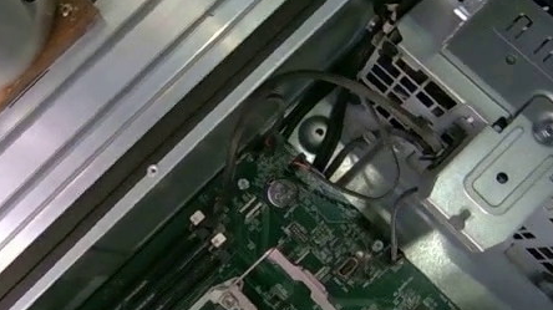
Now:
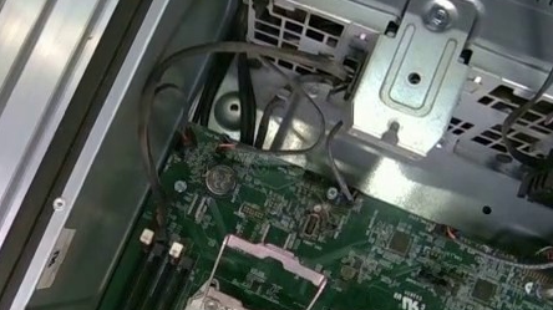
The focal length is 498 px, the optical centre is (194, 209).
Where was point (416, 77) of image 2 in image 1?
[504, 177]
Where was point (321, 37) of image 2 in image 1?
[430, 104]
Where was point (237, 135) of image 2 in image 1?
[311, 157]
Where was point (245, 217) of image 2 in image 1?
[291, 235]
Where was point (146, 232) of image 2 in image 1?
[198, 213]
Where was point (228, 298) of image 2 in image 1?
[247, 301]
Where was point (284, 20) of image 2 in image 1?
[402, 75]
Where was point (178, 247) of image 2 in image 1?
[221, 238]
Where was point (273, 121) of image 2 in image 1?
[349, 158]
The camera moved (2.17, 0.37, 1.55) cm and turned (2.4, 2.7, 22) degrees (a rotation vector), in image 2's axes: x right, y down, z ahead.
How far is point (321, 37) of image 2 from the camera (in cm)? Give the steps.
Same point in image 1: (430, 104)
Lens distortion: small
Without the rotation = (430, 104) rotated by (-2.4, -2.7, -22) degrees = (350, 53)
Disparity in x = 350 − 321 = 29 px
Pixels from centre = 350 − 194 = 156 px
Depth = (focal length × move right − pixels from centre × move ahead) / disparity = (498 × 2.17 − 156 × 1.55) / 29 = (1080.66 − 241.8) / 29 = 838.86 / 29 = 28.9 cm
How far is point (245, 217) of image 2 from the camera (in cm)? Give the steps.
Same point in image 1: (291, 235)
Lens distortion: small
Without the rotation = (291, 235) rotated by (-2.4, -2.7, -22) degrees = (274, 222)
Disparity in x = 274 − 245 = 29 px
Pixels from centre = 274 − 194 = 80 px
Depth = (focal length × move right − pixels from centre × move ahead) / disparity = (498 × 2.17 − 80 × 1.55) / 29 = (1080.66 − 124) / 29 = 956.66 / 29 = 33.0 cm
